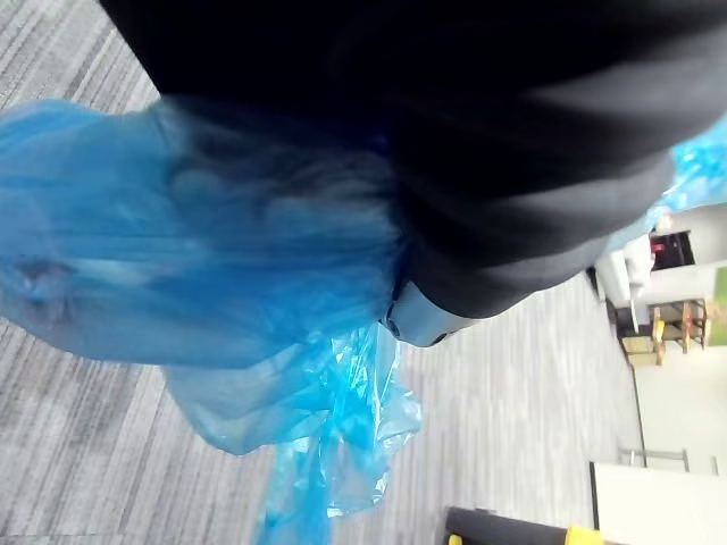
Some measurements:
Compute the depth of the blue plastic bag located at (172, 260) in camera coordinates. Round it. 10 cm
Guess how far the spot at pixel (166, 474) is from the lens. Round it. 57 cm
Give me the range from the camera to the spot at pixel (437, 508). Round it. 121 cm
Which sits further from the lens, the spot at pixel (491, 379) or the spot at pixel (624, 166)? the spot at pixel (491, 379)
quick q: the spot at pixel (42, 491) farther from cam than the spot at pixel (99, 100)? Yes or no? no
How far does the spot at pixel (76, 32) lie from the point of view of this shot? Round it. 54 cm
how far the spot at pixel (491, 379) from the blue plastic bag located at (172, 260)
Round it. 178 cm
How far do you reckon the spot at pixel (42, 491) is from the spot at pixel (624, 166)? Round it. 69 cm
